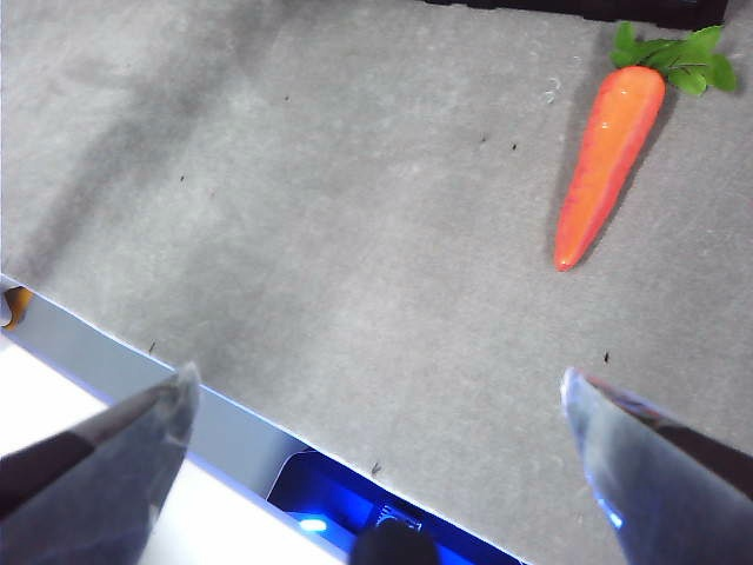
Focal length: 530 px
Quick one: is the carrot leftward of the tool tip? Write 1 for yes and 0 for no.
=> 0
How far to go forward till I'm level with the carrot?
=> 239 mm in the pointing direction.
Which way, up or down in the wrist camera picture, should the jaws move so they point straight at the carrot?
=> Up, in the camera frame.
